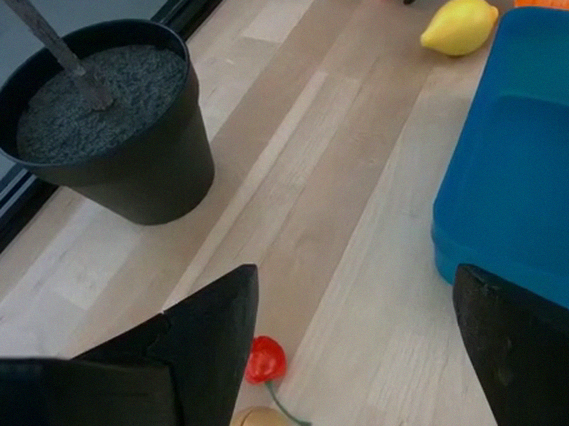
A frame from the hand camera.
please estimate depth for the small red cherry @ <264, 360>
21.9 centimeters.

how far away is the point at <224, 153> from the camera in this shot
32.6 centimeters.

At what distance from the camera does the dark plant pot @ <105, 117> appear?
24.8 centimeters.

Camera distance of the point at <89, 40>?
27.6 centimeters.

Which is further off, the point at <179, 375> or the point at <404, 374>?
The point at <404, 374>.

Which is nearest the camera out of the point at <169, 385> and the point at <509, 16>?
The point at <169, 385>.

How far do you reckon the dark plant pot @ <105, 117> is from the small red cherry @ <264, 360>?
16.9 centimeters.

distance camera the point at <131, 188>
24.7 centimeters.

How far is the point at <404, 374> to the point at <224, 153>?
20.7 centimeters.

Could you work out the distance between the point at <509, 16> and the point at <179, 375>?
30.5 centimeters.

